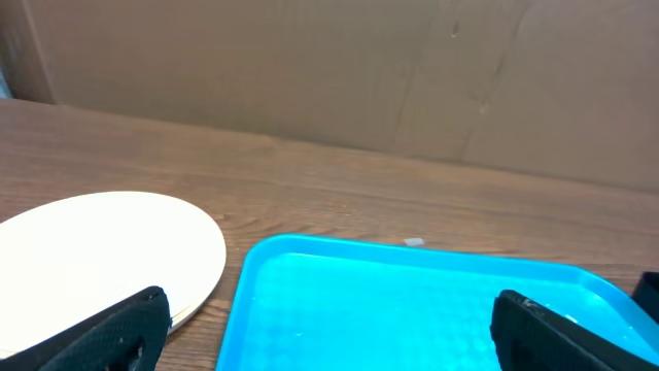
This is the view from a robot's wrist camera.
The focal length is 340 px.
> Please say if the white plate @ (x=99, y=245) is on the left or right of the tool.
Left.
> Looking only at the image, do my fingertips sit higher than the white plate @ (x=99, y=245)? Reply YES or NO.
NO.
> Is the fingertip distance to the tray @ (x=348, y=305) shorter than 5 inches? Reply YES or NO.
NO.
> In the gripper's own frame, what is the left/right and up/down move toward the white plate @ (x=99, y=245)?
Left 20.8 centimetres, down 10.7 centimetres.
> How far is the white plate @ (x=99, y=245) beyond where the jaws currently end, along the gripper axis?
~17.3 centimetres.
